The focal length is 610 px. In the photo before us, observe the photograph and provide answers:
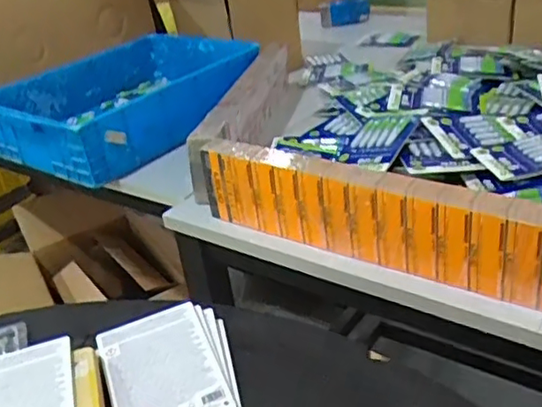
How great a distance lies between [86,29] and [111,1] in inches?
3.56

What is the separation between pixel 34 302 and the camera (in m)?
1.47

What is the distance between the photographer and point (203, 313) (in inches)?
28.54

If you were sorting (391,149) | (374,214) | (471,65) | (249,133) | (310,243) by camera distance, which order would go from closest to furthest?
(374,214), (310,243), (391,149), (249,133), (471,65)

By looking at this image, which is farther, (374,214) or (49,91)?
(49,91)

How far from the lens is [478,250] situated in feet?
2.20

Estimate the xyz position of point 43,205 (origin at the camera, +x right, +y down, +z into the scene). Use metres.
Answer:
(-0.603, 0.006, 1.622)

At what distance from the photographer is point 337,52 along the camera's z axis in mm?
1539

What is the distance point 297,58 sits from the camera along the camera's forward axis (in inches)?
58.61

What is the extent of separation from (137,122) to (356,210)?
50.5 cm

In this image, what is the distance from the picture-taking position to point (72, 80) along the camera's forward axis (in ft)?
4.37

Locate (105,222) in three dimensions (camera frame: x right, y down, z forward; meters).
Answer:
(-0.442, 0.051, 1.629)

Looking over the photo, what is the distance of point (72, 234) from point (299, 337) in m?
1.12

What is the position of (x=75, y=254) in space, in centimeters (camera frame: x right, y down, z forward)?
(-53.6, 14.0, 167.3)

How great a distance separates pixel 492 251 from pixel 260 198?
0.32 m

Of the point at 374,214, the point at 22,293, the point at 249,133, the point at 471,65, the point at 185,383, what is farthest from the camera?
the point at 22,293

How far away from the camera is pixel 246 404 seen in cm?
60.9

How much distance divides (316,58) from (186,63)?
0.33 m

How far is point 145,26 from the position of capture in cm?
145.0

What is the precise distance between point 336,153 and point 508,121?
278 mm

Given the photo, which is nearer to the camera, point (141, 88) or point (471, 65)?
point (471, 65)

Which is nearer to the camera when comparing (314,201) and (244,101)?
(314,201)

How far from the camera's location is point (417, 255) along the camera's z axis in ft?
2.37
